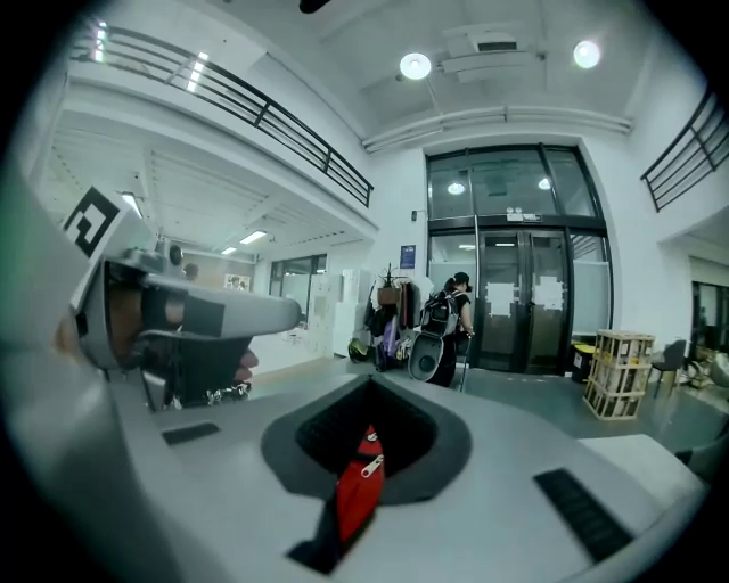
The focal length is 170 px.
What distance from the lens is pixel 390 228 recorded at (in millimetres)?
3325

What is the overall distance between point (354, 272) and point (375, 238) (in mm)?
868

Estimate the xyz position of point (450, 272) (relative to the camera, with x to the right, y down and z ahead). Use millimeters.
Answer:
(1474, -317, 3001)

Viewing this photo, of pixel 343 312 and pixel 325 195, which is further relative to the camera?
pixel 343 312

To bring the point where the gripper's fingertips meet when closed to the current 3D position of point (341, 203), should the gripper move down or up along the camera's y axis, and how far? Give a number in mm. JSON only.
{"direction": "up", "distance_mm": 1458}

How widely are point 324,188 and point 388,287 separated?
5.894 ft

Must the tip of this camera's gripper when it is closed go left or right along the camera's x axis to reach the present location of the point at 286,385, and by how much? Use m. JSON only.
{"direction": "left", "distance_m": 1.083}

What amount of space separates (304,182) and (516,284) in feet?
11.76

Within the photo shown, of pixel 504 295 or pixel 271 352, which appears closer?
pixel 504 295

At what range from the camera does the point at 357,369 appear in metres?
2.54

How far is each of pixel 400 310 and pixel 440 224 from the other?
72.92 inches

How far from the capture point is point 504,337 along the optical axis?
2384 millimetres

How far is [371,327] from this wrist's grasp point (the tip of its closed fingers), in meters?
2.70

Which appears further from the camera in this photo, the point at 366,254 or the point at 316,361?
the point at 366,254

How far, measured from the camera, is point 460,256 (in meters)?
2.92

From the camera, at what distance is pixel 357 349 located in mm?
2866

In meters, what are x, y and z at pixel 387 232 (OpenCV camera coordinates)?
(0.343, -1.146, 3.338)

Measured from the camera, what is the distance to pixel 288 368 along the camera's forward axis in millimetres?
2472

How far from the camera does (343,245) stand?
12.835ft

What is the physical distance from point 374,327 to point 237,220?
3.62 meters

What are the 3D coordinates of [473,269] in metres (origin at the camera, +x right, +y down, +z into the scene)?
(1.823, -0.366, 2.782)

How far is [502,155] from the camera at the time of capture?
8.167 feet

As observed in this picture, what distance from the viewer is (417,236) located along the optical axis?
3042mm

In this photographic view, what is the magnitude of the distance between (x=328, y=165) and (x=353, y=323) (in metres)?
2.77

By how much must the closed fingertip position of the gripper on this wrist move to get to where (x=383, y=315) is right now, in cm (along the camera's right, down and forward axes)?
(20.2, 35.6, 254.0)
